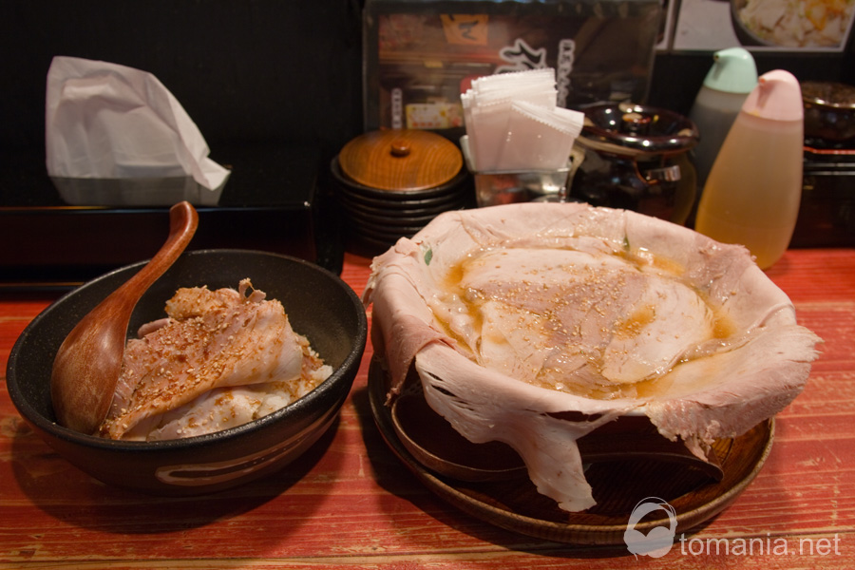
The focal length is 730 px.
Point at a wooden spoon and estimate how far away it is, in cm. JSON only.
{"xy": [107, 336], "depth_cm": 40.5}
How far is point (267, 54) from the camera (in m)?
0.66
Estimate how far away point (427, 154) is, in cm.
63.4
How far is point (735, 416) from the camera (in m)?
0.34
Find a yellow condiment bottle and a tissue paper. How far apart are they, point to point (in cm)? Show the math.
Yellow condiment bottle: pixel (759, 172), depth ≈ 56.5 cm
Tissue paper: pixel (123, 138), depth ≈ 57.3 cm
Gap across the image ≈ 49.5 cm
Depth gap = 57.3 − 56.5 = 0.8 cm
Total distance = √(gap across the image² + depth gap²) = √(49.5² + 0.8²) = 49.5 cm
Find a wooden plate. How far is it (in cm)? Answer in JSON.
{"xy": [602, 479], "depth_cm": 39.1}
